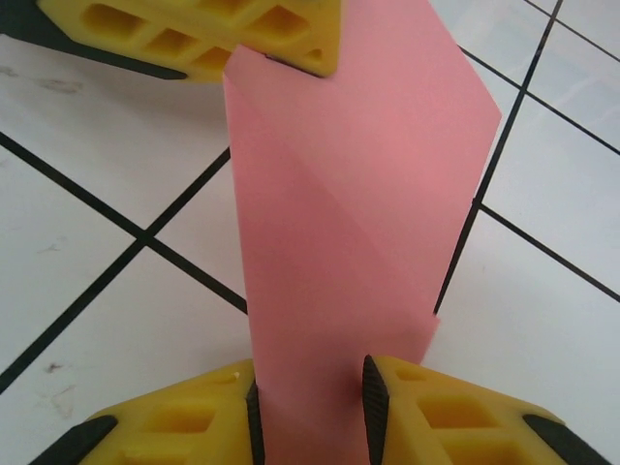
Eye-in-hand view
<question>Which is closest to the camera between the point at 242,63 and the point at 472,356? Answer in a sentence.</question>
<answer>Checking the point at 242,63 against the point at 472,356, the one with less depth is the point at 242,63.</answer>
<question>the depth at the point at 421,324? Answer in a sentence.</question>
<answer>The point at 421,324 sits 13.5 cm from the camera.</answer>
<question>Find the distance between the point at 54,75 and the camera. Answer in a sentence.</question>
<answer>The point at 54,75 sits 14.6 cm from the camera.</answer>
